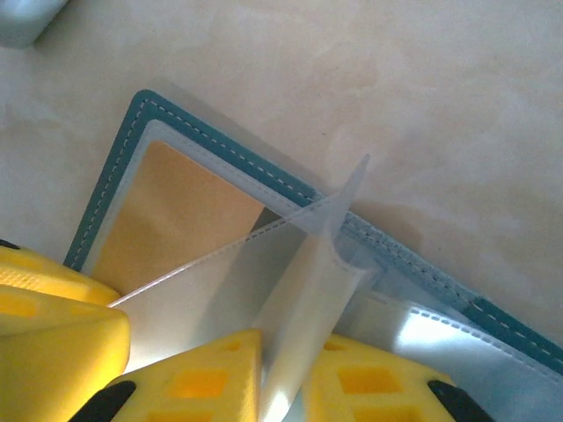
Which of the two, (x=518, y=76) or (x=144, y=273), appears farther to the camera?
(x=144, y=273)

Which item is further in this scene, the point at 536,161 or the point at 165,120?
the point at 165,120

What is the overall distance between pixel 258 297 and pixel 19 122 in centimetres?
10.7

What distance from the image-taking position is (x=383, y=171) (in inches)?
3.33

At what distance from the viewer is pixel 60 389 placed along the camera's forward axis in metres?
0.065

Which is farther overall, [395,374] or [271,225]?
[271,225]

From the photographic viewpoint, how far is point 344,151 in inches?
3.43

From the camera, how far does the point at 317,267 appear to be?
0.276 feet

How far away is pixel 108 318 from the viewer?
0.081 metres

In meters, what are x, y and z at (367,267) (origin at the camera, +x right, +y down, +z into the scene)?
(0.020, 0.012, 0.081)

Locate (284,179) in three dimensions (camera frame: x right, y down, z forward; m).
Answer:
(0.001, -0.009, 0.091)

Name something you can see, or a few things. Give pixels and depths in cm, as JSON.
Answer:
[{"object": "gold-tan credit card", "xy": [167, 211], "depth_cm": 9.8}]

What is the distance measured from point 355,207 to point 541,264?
0.139 feet

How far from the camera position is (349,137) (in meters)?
0.086

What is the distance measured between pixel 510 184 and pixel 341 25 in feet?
0.179

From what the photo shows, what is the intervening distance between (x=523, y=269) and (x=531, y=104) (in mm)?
36

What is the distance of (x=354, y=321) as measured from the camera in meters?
0.083

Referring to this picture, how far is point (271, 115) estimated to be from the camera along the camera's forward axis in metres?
0.092
